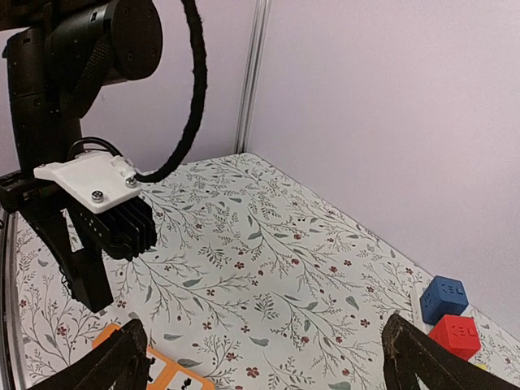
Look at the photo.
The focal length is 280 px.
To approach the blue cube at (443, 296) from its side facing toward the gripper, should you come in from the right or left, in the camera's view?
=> left
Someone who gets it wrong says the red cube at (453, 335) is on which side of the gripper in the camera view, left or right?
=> left
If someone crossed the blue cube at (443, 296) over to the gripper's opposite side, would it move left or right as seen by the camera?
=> left
